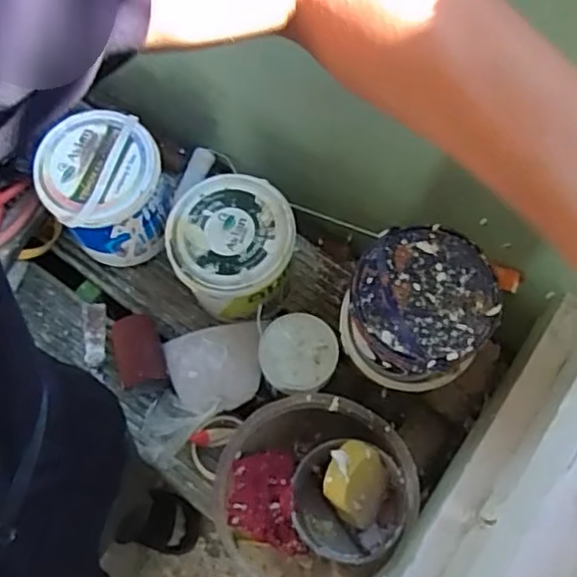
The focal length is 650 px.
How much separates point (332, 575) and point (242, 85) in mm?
671

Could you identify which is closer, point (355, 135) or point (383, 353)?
point (383, 353)

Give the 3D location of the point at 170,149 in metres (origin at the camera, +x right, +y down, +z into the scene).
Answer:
(-0.198, -0.234, 1.089)

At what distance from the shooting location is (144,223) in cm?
96.4

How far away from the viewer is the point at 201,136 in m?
1.04

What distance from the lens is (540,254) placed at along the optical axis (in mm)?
784

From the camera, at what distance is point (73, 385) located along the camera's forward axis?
0.59m

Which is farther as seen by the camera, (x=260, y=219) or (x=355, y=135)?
(x=260, y=219)

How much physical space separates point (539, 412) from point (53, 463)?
1.665ft

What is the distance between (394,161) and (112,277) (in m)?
0.51

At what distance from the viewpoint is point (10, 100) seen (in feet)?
0.85

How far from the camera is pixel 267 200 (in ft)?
2.92

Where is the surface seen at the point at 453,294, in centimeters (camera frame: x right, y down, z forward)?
(16.9, 0.6, 67.3)

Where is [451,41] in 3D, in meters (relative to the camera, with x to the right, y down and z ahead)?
(0.064, -0.097, 0.256)

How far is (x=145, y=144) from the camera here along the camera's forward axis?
920mm

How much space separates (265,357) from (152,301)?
277mm

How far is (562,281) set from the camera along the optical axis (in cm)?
79.8

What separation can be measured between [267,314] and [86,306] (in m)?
0.30

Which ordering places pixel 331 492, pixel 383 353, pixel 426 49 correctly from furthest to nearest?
1. pixel 331 492
2. pixel 383 353
3. pixel 426 49

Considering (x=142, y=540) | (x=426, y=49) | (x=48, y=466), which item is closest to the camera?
(x=426, y=49)

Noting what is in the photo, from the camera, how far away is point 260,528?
808 mm

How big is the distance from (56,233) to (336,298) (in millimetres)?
472
